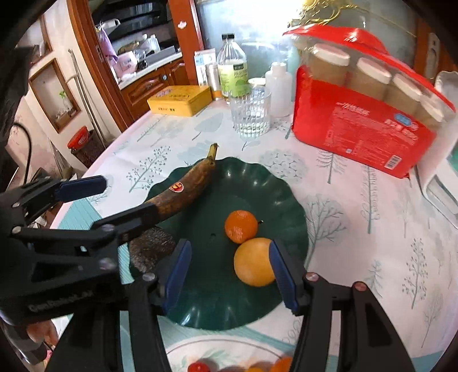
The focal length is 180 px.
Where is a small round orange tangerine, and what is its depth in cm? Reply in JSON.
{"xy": [240, 225], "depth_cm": 19.3}
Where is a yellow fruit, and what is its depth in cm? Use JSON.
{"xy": [252, 264], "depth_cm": 16.1}
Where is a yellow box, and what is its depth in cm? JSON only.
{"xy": [175, 100], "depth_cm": 38.9}
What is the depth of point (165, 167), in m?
0.32
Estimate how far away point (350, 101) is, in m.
0.18
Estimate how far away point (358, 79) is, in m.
0.15
